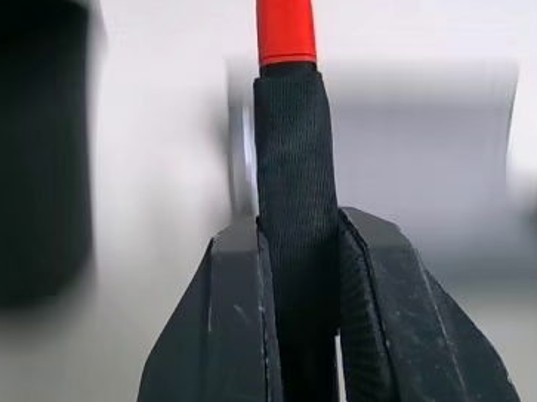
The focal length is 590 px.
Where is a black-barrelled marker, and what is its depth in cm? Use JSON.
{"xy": [286, 16], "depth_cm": 11.2}
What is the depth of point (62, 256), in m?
0.21
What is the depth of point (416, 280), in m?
0.07
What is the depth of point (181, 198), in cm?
28.2
